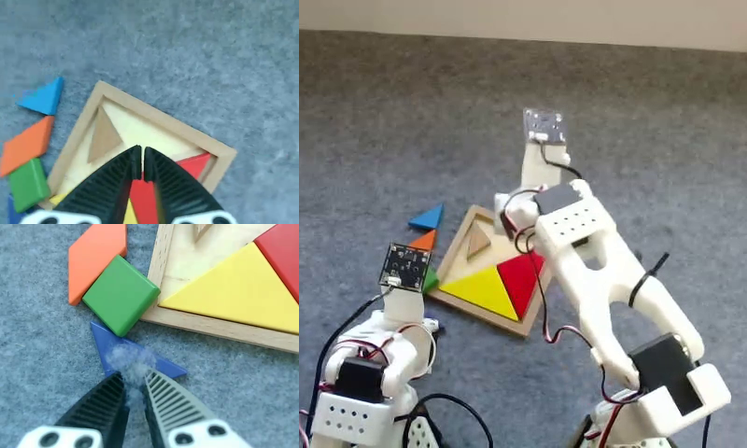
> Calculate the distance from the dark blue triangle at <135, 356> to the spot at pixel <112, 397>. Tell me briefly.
~27 mm
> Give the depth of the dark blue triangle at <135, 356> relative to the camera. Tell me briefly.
Roughly 118 mm.
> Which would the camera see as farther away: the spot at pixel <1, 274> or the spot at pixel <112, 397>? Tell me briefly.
The spot at pixel <1, 274> sits farther back.
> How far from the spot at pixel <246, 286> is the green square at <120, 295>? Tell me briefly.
~73 mm
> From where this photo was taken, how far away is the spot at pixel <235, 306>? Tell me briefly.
About 122 mm from the camera.
